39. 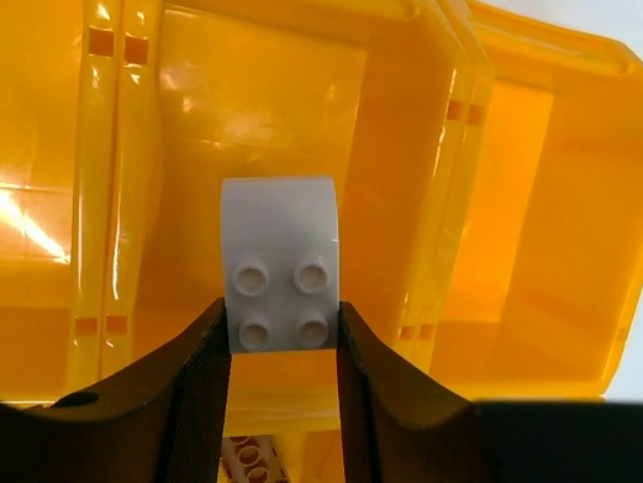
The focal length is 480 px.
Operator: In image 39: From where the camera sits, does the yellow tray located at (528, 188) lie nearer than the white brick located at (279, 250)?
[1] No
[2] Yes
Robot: 1
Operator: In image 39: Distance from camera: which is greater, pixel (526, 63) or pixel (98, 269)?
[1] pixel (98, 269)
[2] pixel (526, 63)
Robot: 2
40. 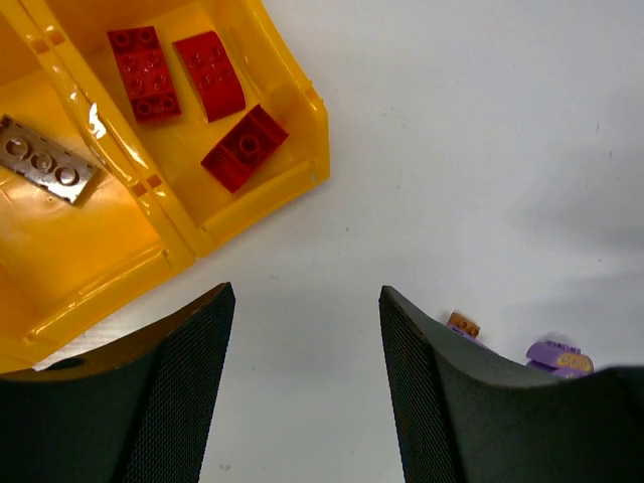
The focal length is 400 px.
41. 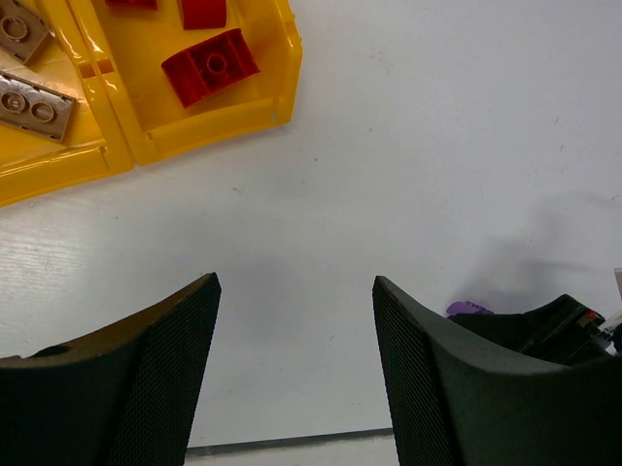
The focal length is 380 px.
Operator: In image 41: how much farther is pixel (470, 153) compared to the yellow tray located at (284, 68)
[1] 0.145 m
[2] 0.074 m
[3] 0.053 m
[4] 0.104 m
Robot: 1
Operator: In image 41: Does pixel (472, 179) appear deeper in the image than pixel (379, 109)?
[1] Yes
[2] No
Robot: 1
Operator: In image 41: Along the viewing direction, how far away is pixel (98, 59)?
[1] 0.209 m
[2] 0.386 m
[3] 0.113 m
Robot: 1
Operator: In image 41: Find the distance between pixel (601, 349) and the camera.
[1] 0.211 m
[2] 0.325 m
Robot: 2
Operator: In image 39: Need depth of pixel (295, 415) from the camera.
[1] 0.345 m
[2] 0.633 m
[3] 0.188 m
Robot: 3
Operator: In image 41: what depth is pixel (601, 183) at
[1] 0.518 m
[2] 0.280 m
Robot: 1
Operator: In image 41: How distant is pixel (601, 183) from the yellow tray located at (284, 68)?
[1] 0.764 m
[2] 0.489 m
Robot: 2
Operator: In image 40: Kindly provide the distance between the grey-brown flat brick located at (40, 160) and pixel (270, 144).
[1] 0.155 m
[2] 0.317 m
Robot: 1
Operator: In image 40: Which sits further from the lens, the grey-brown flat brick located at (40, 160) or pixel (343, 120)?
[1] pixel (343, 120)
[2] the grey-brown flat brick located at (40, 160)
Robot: 1
